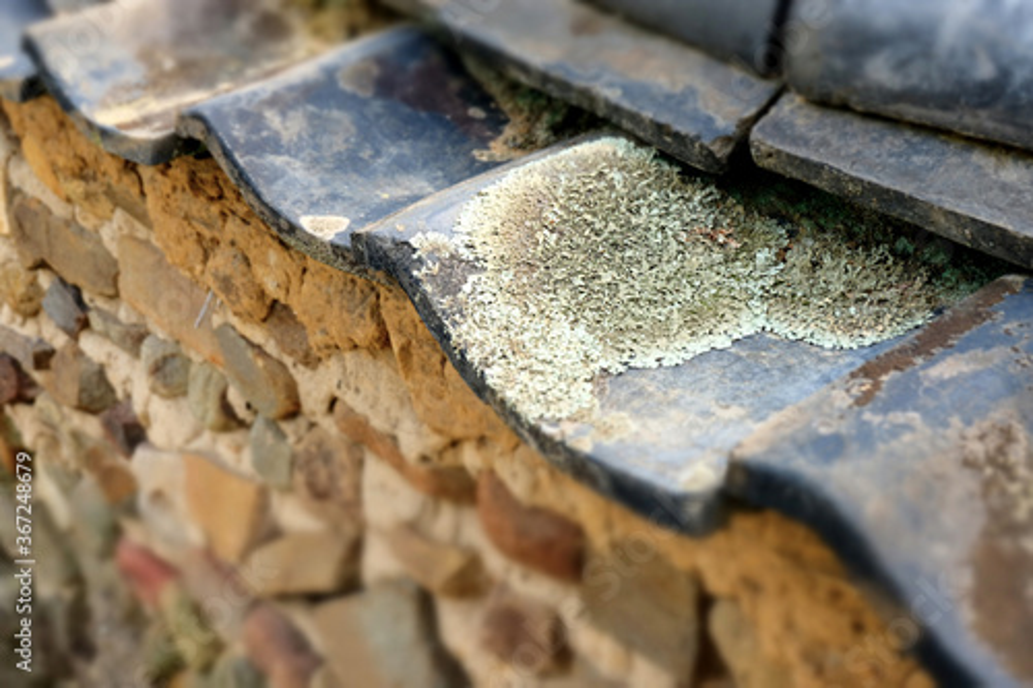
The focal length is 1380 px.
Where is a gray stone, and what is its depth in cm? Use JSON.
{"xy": [63, 246], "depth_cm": 125.5}
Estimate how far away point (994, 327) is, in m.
0.754
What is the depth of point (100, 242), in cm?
121.6
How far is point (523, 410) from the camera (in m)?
0.744
